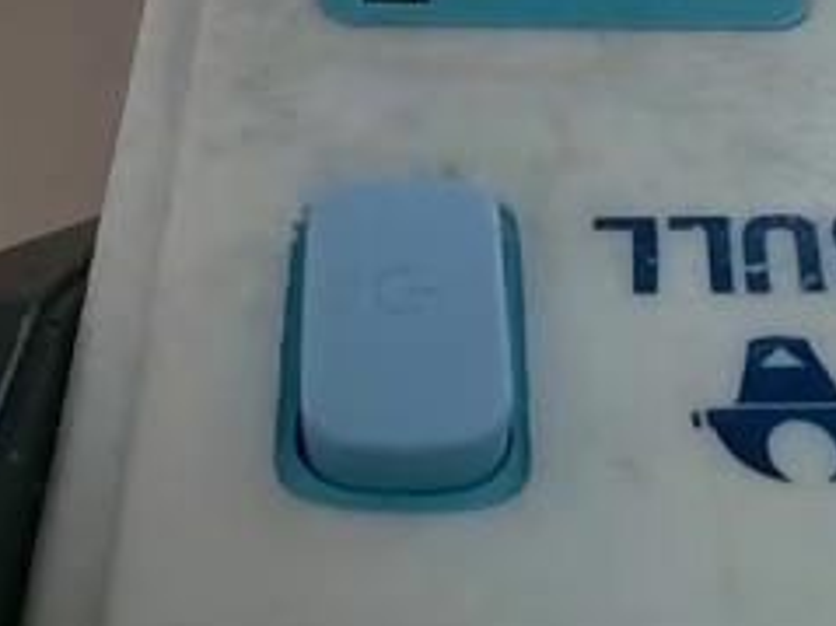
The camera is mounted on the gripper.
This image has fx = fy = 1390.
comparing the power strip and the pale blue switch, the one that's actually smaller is the pale blue switch.
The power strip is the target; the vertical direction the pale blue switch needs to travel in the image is down.
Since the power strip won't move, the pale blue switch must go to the right in the image to meet it.
